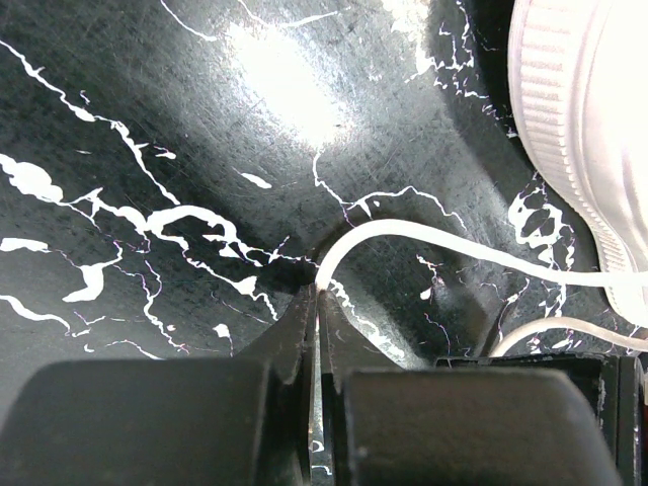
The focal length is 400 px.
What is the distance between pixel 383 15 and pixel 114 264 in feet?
0.37

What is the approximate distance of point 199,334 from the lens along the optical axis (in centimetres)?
14.6

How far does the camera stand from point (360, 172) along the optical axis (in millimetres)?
140

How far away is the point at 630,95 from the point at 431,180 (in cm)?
6.4

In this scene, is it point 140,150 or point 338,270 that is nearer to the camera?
point 140,150

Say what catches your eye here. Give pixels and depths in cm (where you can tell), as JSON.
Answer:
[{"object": "white lace", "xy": [425, 231]}, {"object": "pale-soled shoe", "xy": [577, 101], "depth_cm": 11.9}]

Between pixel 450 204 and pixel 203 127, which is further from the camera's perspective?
pixel 450 204

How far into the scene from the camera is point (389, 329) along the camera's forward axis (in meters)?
0.18

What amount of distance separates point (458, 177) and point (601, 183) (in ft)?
0.16

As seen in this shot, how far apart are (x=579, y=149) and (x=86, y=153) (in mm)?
154

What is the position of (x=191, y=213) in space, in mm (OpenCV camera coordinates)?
(-42, -11, 125)

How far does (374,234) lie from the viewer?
0.500 feet

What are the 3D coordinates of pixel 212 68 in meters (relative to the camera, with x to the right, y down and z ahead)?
(-0.031, -0.050, 0.109)

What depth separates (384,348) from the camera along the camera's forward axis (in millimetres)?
186

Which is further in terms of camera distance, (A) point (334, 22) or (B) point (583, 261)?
(B) point (583, 261)

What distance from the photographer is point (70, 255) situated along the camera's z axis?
0.385 ft

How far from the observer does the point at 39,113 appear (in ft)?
0.33

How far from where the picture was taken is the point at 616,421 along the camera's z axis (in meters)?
0.13
